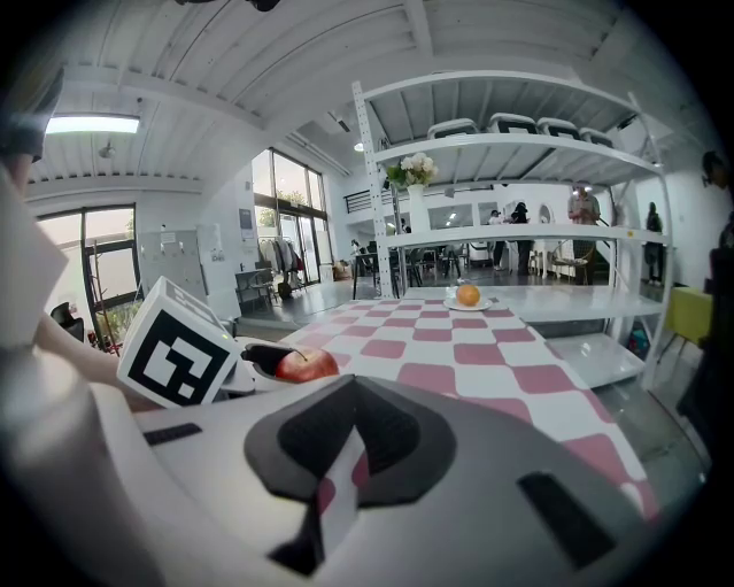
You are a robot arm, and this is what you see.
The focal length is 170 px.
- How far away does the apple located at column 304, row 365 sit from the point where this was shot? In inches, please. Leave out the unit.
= 6.9
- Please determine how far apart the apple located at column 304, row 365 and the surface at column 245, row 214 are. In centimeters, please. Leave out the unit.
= 407.0
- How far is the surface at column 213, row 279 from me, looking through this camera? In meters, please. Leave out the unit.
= 2.174
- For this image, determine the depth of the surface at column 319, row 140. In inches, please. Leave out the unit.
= 156.8
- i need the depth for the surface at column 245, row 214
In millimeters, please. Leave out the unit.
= 2951
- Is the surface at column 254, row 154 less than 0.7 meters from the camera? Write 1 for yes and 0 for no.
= 0
